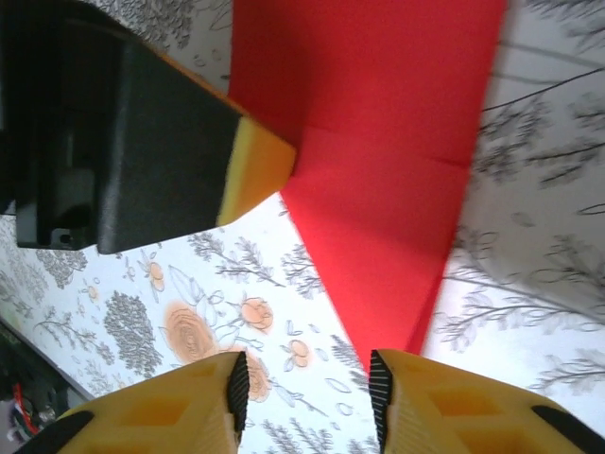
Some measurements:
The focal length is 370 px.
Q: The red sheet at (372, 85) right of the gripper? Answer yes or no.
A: Yes.
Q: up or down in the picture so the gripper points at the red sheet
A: Up.
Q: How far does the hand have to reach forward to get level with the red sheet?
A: Approx. 2.4 inches.
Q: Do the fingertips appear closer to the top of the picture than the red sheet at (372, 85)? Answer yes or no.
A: No.
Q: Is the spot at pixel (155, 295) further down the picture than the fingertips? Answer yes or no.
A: No.
